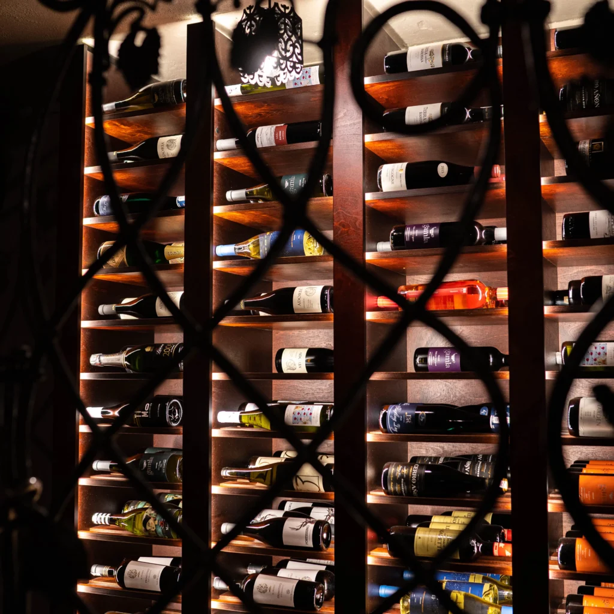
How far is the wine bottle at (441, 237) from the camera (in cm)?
222.7
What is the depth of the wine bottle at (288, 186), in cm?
245.9
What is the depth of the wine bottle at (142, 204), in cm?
273.4
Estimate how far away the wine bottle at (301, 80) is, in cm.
238.7
